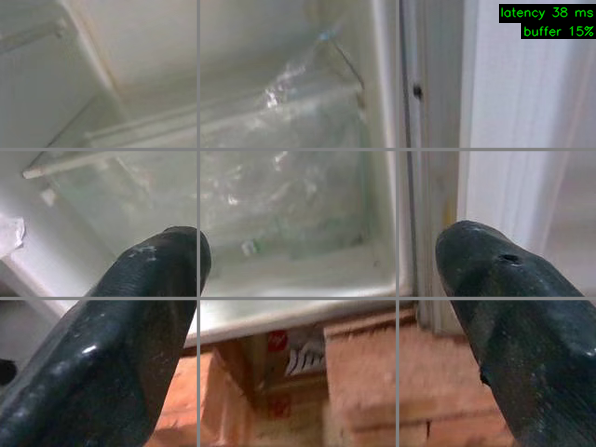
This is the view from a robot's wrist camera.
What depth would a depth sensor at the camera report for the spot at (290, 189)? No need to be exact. Around 0.47 m.
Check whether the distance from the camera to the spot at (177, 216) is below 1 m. Yes
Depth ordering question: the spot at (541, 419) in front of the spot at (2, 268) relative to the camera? Yes
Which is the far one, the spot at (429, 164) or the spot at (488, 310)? The spot at (429, 164) is deeper.
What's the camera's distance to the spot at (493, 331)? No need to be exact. Roughly 0.08 m.
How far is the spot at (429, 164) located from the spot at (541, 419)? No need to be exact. About 0.26 m.
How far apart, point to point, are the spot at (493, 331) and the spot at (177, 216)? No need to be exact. They're about 0.46 m apart.
